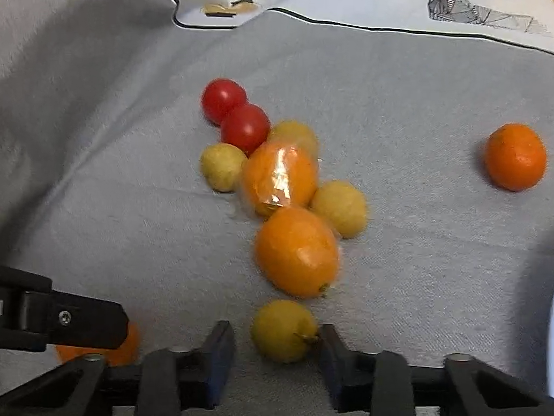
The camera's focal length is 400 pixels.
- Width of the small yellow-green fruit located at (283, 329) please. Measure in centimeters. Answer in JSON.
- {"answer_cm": 2.7}
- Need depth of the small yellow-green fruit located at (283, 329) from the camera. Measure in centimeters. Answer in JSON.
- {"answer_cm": 15.9}
